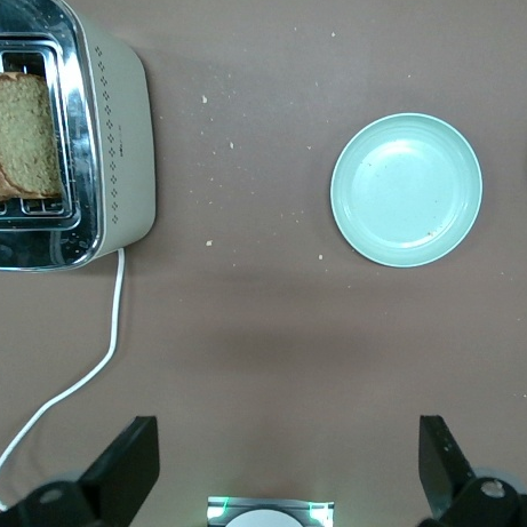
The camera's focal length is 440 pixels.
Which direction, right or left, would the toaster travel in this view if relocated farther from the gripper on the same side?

Left

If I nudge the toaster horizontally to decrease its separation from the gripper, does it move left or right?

Right

